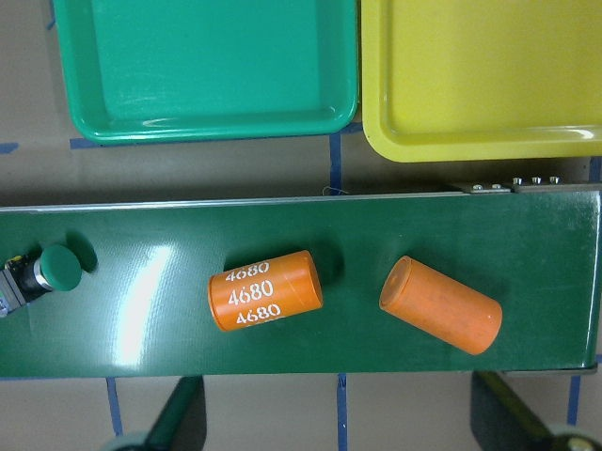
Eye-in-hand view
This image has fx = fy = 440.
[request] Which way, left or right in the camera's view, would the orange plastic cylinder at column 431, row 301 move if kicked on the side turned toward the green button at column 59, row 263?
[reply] right
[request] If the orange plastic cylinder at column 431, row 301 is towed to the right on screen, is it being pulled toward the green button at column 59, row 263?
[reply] no
